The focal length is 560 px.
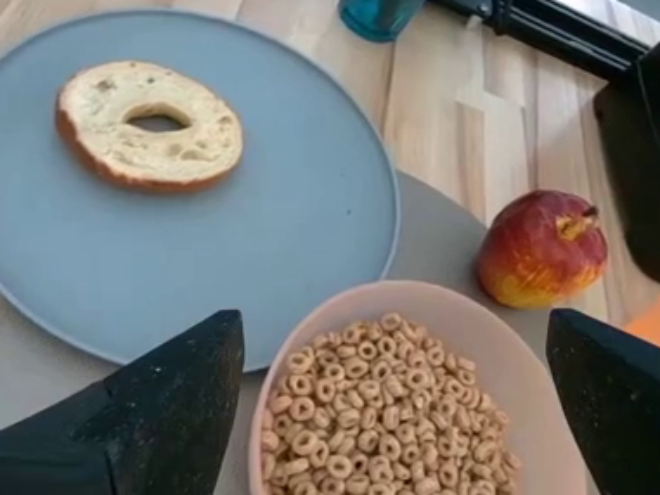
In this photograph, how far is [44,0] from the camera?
38.7cm

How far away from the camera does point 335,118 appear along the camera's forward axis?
416 millimetres

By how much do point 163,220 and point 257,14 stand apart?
0.714ft

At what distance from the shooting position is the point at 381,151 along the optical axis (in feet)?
1.340

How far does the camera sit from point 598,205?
1.645 feet

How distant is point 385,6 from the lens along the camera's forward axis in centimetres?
45.9

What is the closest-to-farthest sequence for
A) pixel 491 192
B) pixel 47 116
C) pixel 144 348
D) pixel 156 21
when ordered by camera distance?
1. pixel 144 348
2. pixel 47 116
3. pixel 156 21
4. pixel 491 192

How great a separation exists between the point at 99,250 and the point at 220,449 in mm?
245

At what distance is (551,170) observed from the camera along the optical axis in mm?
500

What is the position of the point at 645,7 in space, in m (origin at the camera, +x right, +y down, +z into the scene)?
(1.606, -1.221, 2.755)

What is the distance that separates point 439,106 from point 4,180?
1.105 feet

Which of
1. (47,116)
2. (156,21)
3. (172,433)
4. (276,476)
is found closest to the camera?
(172,433)

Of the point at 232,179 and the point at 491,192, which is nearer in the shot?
the point at 232,179

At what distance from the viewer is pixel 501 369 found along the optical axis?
1.043 ft

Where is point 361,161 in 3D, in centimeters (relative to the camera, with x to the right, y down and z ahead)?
(2.3, -6.2, 40.6)

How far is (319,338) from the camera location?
295 mm

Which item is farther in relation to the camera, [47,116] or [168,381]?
[47,116]

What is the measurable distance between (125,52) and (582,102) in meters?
0.448

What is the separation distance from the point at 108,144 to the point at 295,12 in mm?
229

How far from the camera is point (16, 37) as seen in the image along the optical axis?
365mm

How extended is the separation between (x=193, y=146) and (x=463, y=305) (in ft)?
0.619

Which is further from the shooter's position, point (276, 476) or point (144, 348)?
point (144, 348)

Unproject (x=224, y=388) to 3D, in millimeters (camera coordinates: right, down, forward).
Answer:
(-17, 23, 93)
